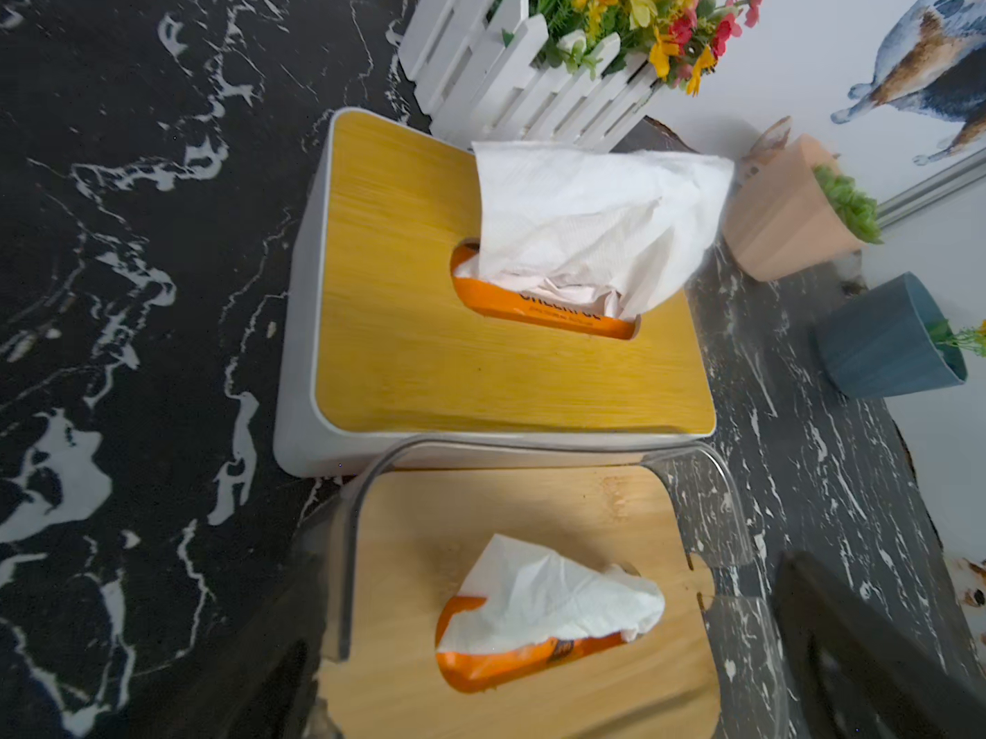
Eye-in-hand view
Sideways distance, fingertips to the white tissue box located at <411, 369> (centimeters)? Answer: To line the gripper up with the white tissue box located at <411, 369>, it needs to move 5.1 centimeters to the left.
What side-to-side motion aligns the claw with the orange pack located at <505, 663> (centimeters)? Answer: I need to move sideways to line up with the orange pack located at <505, 663>, and the move is 1.7 centimeters to the left.
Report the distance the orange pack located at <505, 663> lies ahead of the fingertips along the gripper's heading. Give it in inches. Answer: Only counting the approach direction, the orange pack located at <505, 663> is forward of the fingertip plane by 1.0 inches.
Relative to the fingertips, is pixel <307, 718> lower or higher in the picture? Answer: In the picture, pixel <307, 718> appears lower than the fingertips.
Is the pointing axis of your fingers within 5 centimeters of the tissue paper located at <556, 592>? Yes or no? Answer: no
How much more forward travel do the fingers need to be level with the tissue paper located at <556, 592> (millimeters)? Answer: Ignoring sideways offset, the tissue paper located at <556, 592> is ahead of the fingertips along the gripper's pointing direction by 38 millimeters.
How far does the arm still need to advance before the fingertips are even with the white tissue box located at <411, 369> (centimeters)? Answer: To be level with the white tissue box located at <411, 369>, the gripper must still advance 7.6 centimeters.
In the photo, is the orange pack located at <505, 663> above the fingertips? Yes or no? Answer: No.
